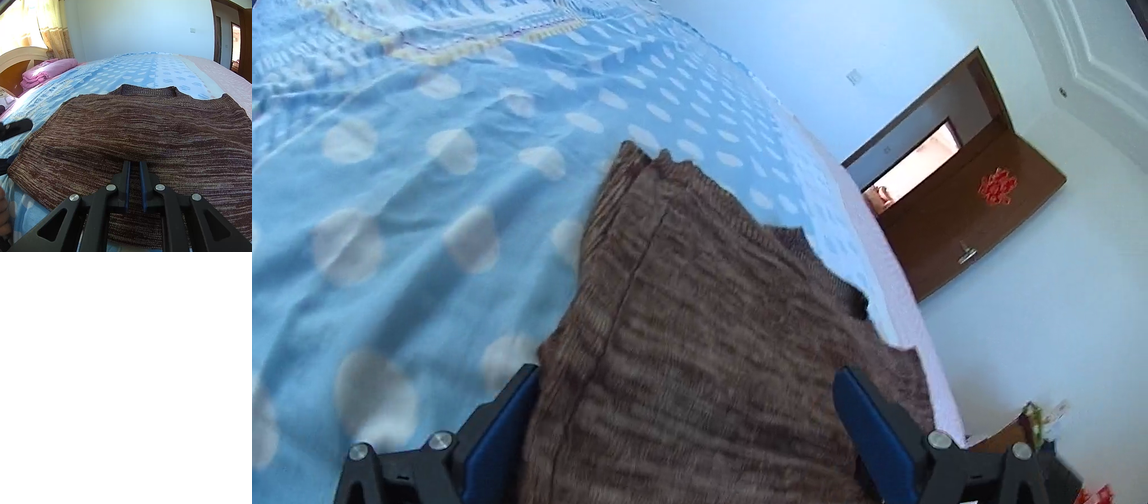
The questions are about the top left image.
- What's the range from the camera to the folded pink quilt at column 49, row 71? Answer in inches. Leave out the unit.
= 32.0
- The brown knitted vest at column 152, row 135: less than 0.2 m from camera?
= yes
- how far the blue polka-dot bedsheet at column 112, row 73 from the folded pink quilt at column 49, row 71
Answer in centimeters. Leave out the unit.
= 77.4
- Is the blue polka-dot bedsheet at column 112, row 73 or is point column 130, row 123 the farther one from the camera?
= blue polka-dot bedsheet at column 112, row 73
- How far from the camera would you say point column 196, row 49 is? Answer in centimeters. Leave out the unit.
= 146.7
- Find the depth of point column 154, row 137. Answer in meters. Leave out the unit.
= 0.123
